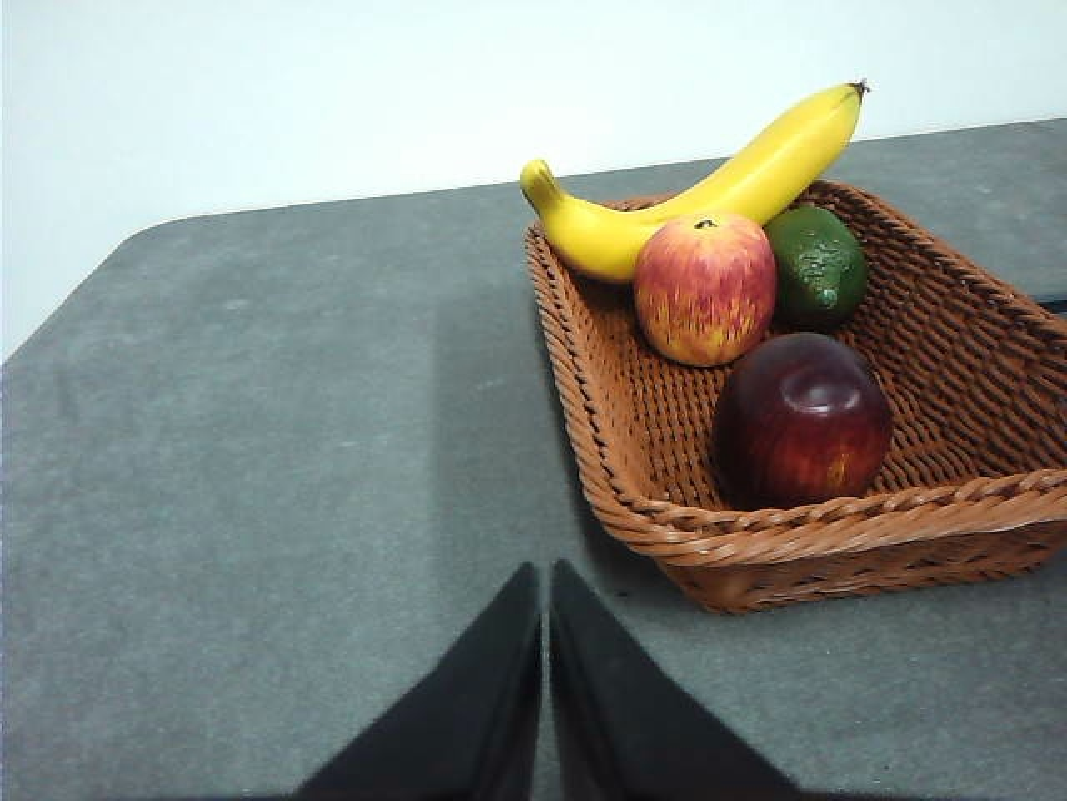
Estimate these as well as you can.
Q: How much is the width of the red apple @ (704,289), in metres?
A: approximately 0.066 m
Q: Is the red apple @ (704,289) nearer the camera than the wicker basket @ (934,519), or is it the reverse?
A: the wicker basket
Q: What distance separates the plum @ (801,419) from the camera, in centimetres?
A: approximately 25.7 cm
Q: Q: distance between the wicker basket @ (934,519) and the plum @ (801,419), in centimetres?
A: approximately 5.8 cm
